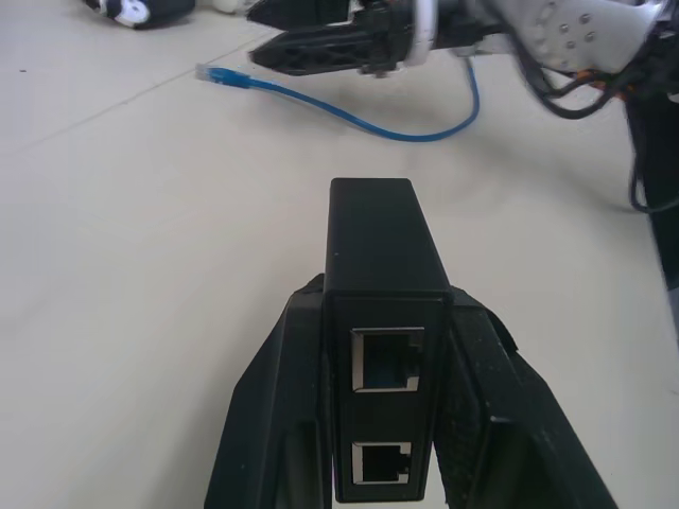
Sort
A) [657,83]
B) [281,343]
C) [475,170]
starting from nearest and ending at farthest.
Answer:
1. [281,343]
2. [657,83]
3. [475,170]

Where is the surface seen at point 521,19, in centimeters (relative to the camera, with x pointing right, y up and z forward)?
(11.4, 14.9, 26.0)

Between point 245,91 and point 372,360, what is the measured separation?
1.007 ft

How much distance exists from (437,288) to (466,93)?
401 millimetres

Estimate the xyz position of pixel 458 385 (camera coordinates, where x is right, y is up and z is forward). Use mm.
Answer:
(19, -20, 65)

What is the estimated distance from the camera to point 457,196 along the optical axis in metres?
0.299

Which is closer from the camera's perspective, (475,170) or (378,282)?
(378,282)

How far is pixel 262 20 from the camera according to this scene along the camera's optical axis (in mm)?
298

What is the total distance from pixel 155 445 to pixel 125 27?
0.369 metres

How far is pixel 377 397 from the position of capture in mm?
75

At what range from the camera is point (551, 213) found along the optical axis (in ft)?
1.017

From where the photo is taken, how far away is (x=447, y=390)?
0.236 ft

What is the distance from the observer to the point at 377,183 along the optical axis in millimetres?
119

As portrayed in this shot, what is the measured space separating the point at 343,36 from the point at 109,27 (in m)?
0.241

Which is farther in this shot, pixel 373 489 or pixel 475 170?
pixel 475 170

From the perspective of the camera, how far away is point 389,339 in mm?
72

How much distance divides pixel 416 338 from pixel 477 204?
0.812ft

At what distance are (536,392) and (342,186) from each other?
75 millimetres

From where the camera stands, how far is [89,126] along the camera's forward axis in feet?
0.868

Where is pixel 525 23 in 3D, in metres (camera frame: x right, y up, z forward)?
(0.117, 0.147, 0.261)

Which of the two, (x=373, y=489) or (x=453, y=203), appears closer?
(x=373, y=489)

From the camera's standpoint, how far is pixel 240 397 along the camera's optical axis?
6.2 centimetres

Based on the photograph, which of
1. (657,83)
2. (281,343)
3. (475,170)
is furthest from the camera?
(475,170)
